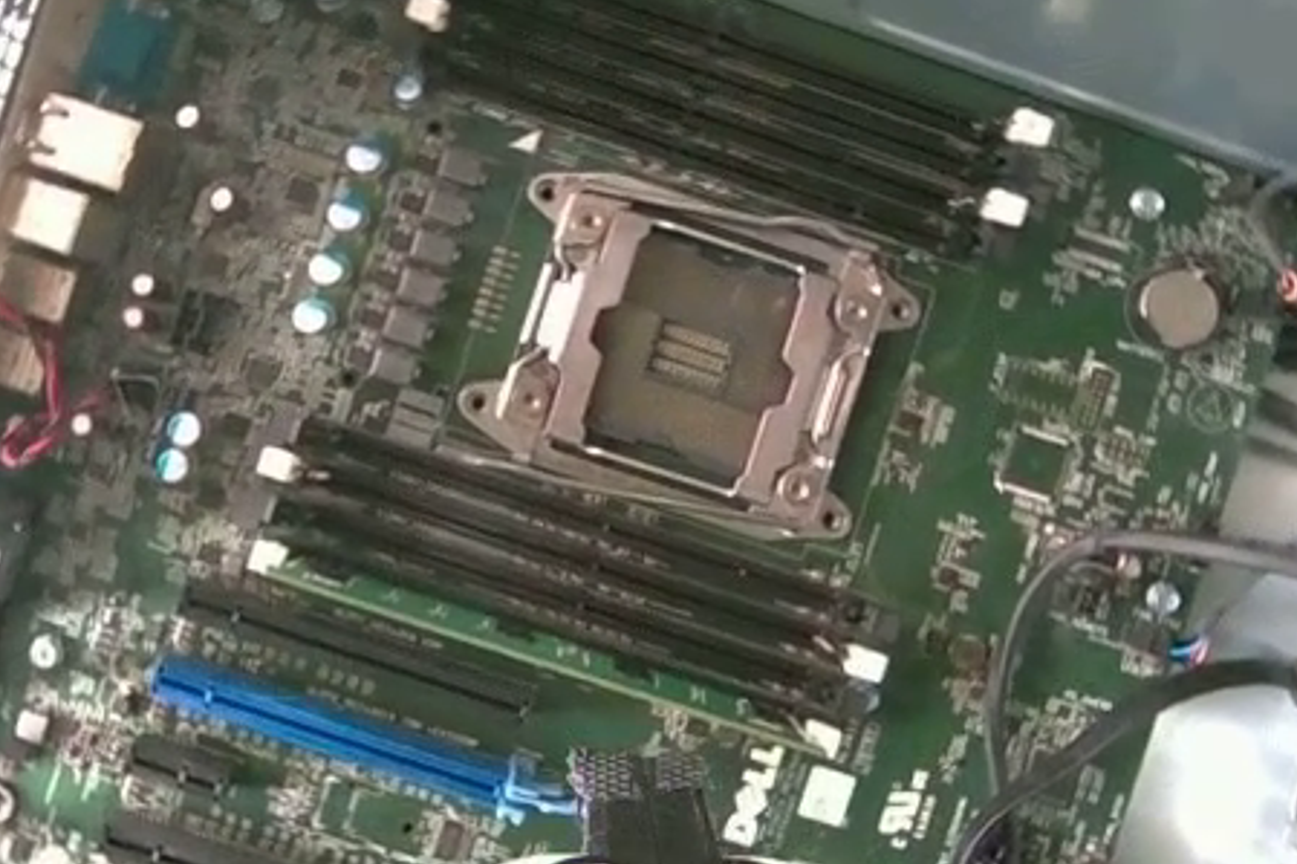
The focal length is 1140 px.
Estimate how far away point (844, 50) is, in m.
0.29
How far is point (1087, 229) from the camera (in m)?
0.29
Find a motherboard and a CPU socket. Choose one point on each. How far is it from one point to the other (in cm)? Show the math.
Motherboard: pixel (610, 356), depth ≈ 28.4 cm
CPU socket: pixel (694, 348), depth ≈ 28.6 cm
Difference in the image plane ≈ 2.1 cm
Depth difference = 28.6 - 28.4 = 0.2 cm
Straight-line distance = sqrt(difference in the image plane^2 + depth difference^2) = sqrt(2.1^2 + 0.2^2) = 2.1 cm
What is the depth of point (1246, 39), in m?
0.23
